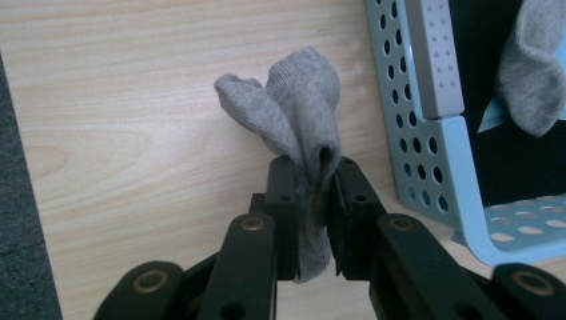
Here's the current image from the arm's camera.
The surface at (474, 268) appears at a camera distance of 21.0 centimetres.
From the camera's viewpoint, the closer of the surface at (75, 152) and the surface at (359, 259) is the surface at (359, 259).
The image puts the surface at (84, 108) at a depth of 17.3 centimetres.
